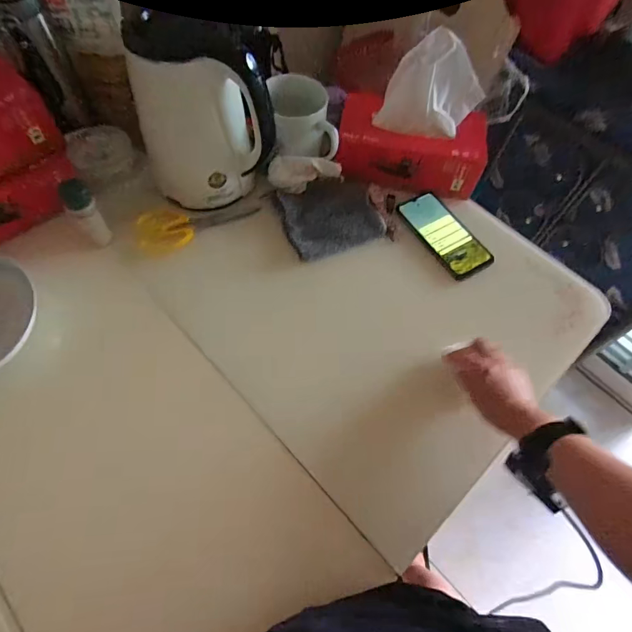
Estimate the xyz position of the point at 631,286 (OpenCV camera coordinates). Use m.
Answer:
(0.700, -0.064, 0.940)

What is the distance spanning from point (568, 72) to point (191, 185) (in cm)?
75.0

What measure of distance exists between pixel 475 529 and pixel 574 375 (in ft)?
2.12

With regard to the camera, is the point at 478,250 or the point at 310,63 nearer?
the point at 478,250

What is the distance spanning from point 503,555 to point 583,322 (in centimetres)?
71.0

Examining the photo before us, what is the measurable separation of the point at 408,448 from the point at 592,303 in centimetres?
37.0

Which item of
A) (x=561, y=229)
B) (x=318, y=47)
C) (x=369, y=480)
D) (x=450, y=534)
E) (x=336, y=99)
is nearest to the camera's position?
(x=369, y=480)

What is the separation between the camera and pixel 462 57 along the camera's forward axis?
640 millimetres

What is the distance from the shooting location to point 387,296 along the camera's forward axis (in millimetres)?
586

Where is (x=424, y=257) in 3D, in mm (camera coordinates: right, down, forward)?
(166, -90, 649)

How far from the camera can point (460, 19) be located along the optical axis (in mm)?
827

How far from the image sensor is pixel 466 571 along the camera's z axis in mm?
1073

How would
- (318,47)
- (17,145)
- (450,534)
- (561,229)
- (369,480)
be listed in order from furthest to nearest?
(450,534) > (561,229) > (318,47) > (17,145) > (369,480)

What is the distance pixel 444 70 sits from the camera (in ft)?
2.12

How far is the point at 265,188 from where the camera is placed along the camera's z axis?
27.08 inches

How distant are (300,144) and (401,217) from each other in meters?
0.20

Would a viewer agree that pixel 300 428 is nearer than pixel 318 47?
Yes

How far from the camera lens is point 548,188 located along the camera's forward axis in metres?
0.97

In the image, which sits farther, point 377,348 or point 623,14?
point 623,14

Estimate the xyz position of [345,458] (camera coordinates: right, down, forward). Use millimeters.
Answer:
(36, 173, 516)

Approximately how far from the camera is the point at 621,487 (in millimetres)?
345

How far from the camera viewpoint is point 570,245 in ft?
3.27

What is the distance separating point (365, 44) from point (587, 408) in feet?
4.26
